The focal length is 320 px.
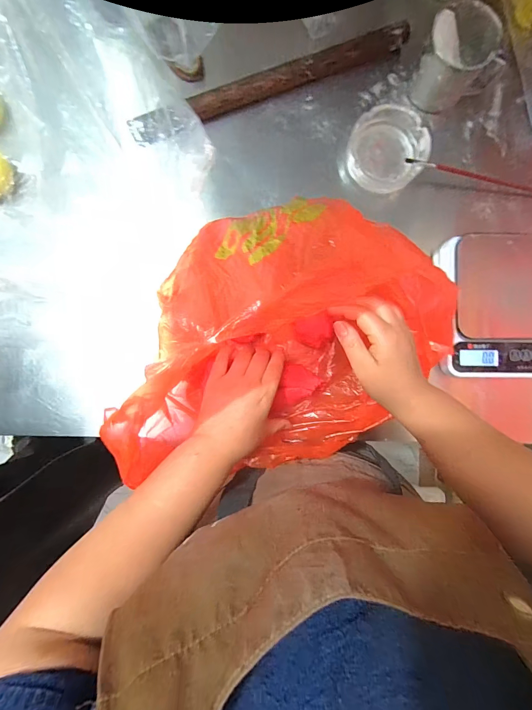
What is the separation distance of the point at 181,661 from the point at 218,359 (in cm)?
26.6

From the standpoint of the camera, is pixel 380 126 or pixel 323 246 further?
pixel 380 126

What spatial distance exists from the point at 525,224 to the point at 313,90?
1.181 ft

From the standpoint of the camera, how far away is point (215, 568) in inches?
7.69

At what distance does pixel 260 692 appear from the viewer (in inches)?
5.77

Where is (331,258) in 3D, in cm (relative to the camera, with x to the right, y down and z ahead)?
(5.1, -7.5, 25.1)

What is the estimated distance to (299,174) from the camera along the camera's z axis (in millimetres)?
456

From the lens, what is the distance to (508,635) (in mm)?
137

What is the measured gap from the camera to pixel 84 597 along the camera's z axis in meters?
0.24

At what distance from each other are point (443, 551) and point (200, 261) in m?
0.32

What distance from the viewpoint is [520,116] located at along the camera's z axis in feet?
1.49

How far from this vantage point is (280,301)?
0.24m

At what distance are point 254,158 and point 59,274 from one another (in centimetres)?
31.9

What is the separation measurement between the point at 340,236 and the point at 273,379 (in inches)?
6.92

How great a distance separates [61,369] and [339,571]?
1.488ft

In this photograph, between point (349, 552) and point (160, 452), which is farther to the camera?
point (160, 452)

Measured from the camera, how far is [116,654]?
170mm

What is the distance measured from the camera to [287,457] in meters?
0.39

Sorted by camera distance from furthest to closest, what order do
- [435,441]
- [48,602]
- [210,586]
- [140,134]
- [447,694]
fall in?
[140,134]
[435,441]
[48,602]
[210,586]
[447,694]

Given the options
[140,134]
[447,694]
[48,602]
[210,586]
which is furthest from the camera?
[140,134]

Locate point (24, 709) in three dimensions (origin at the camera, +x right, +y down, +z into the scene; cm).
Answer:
(-13.5, 19.8, 18.0)

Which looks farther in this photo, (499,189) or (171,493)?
(499,189)

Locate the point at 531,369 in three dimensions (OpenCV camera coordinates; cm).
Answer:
(36.6, 2.0, 44.4)
